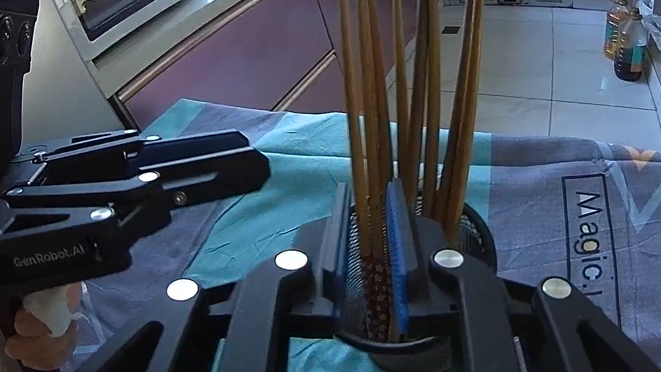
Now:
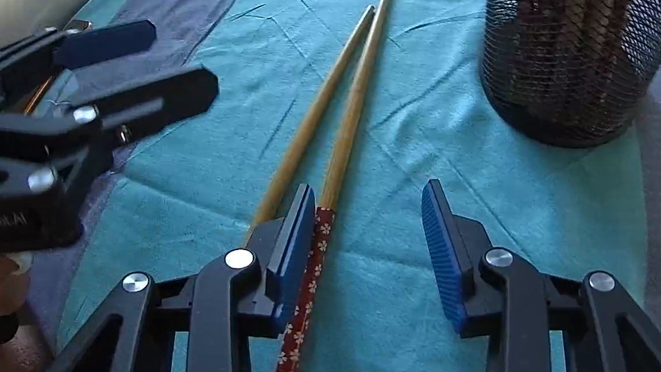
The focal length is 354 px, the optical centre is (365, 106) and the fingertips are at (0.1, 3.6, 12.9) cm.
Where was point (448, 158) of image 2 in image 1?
out of view
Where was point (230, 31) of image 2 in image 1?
[207, 263]
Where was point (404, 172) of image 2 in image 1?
out of view
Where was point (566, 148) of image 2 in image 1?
out of view
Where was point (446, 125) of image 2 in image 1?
[334, 360]
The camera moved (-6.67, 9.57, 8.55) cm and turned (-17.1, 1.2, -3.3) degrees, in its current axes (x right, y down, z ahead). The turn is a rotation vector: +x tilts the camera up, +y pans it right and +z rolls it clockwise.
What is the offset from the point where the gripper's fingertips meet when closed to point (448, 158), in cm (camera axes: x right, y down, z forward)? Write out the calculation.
Match in image 1: out of view, so can't triangulate
Estimated depth ≈ 13.5 cm
Right of the camera = (x − centre x) × depth / focal length = (448 − 365) × 13.5 / 354 = 3.2 cm
Down from the camera = (y − centre y) × depth / focal length = (158 − 106) × 13.5 / 354 = 2.0 cm
From the fingertips = (right, down, depth) − fingertips = (3.2, 2.0, 13.5) − (0.1, 3.6, 12.9) = (3.1, -1.6, 0.6) cm
Would the fingertips close on that exact spot? maybe
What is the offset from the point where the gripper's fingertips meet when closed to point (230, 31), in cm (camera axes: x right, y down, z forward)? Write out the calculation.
Match in image 1: (207, 263)
Lens distortion: too large to triangulate
Estimated depth ≈ 21.4 cm
Right of the camera ≈ -8.8 cm
Down from the camera ≈ -4.9 cm
From the fingertips = (right, down, depth) − fingertips = (-8.8, -4.9, 21.4) − (0.1, 3.6, 12.9) = (-8.9, -8.5, 8.5) cm
Would the fingertips close on that exact spot? no
